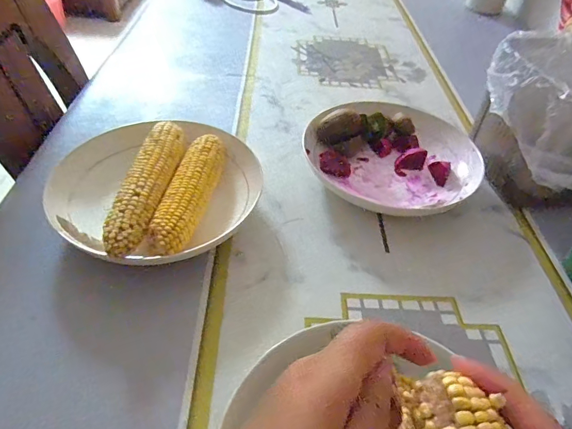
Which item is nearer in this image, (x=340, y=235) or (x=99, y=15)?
(x=340, y=235)

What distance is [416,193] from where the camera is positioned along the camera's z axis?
18.23 inches

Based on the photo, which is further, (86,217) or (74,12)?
(74,12)

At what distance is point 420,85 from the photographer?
2.216 ft

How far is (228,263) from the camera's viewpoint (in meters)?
0.388

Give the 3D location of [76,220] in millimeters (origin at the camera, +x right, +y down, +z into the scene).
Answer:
(-203, 6, 387)

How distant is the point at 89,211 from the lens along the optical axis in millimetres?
403

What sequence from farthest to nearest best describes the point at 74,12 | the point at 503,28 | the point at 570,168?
the point at 74,12
the point at 503,28
the point at 570,168

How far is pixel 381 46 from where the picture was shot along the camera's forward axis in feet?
2.525

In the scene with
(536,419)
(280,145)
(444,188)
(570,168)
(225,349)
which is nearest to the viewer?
(536,419)

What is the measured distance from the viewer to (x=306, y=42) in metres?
0.768

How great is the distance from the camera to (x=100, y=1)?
242.4cm

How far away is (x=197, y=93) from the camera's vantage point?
61.3 cm

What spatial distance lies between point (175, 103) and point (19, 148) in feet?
0.682

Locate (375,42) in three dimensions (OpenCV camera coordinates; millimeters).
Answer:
(175, -336, 781)

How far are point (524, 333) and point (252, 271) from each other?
0.821ft

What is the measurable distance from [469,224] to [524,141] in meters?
0.101

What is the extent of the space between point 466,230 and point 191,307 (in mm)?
302

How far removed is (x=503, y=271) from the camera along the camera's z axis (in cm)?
40.2

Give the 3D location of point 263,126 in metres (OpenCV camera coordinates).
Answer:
(-0.031, -0.122, 0.555)

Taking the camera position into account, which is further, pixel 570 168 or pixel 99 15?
pixel 99 15

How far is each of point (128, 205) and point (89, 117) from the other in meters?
0.264

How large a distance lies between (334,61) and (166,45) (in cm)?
31.3
